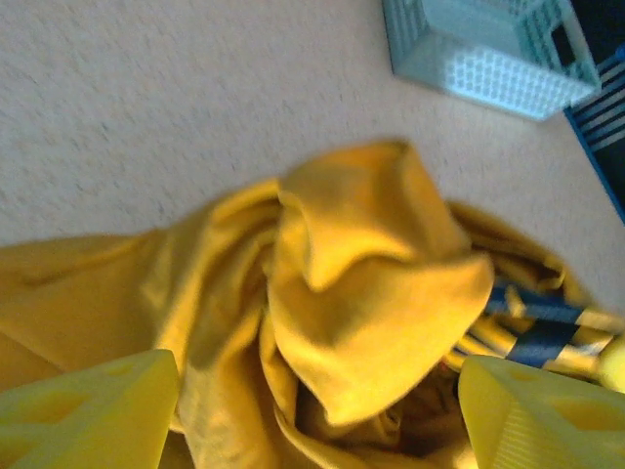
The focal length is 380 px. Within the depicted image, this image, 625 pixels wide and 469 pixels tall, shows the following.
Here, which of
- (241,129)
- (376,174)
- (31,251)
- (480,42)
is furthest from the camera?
(480,42)

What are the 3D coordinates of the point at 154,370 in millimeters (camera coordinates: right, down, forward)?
(-34, 30, 83)

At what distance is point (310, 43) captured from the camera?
1.416 ft

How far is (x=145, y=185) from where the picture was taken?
0.995ft

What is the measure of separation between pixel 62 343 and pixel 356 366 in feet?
0.69

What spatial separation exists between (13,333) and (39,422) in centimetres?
22.1

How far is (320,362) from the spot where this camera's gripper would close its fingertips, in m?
0.04

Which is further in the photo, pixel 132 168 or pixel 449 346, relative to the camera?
pixel 132 168

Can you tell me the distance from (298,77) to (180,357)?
1.085 ft

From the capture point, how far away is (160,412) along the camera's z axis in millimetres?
86

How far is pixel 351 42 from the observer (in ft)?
1.51

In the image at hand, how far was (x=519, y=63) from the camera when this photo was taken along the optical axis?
448mm

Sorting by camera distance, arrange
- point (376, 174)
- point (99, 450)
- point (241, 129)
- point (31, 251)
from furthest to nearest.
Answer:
point (241, 129)
point (31, 251)
point (376, 174)
point (99, 450)

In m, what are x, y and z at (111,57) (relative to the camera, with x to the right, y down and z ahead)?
(-0.175, -0.154, 0.328)

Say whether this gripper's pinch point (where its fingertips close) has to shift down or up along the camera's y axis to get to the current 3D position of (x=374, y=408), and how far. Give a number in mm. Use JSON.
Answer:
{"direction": "down", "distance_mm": 31}

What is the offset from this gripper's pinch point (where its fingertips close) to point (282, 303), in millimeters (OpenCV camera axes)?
(-12, -9, 43)

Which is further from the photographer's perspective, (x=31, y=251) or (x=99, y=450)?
(x=31, y=251)

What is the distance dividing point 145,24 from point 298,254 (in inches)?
13.09

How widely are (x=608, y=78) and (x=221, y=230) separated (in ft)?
2.30

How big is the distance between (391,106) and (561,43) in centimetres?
32.0

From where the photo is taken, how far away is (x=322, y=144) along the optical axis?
1.282 ft

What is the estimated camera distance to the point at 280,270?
0.14 metres

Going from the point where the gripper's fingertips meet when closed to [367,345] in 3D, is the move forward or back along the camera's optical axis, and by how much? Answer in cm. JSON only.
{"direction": "forward", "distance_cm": 3.6}

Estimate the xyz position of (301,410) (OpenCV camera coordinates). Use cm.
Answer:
(-0.5, 7.3, 15.7)

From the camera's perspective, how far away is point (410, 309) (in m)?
0.12

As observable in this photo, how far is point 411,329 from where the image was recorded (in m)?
0.13

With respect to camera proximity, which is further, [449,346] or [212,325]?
[212,325]
